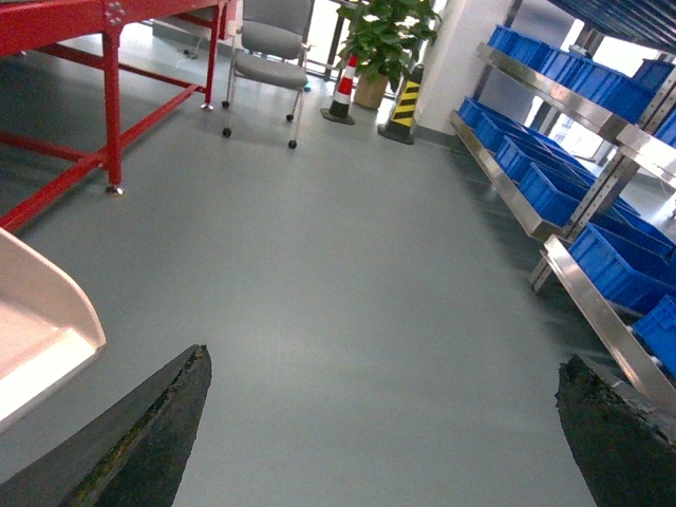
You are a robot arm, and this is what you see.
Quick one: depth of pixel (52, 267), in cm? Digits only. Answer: 22.0
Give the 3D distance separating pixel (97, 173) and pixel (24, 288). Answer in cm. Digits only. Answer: 213.2
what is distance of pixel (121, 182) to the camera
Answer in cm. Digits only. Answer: 203.5
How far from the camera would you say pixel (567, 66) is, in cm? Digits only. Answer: 223.8
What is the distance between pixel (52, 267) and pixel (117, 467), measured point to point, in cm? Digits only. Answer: 19.6
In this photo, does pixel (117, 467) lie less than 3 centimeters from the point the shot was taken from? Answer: Nope.
